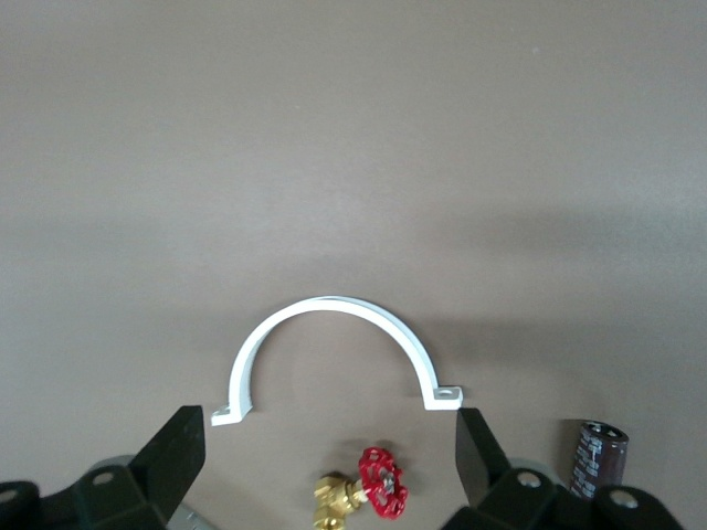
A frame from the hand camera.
Measured from the camera, the point at x=667, y=288 is 0.30 m away.
Seen from the camera, the white half-round clamp located at x=331, y=305 lies at a depth of 0.32 m.
From the viewpoint of this photo, the point at x=72, y=61 is 0.36 m away.
Comparing how far the point at x=113, y=89 and the red-handled brass valve located at x=369, y=497 are from the camera, the farther is the point at x=113, y=89.
The point at x=431, y=163 appears at a camera distance of 0.32 m.
From where the picture was taken, the point at x=468, y=390 is about 0.33 m away.
Measured in 3D, the distance from the red-handled brass valve located at x=369, y=497 to the white half-round clamp located at x=331, y=305 is 0.14 m.
The straight-line distance between the point at x=431, y=163 and the point at x=463, y=112 is 0.04 m.
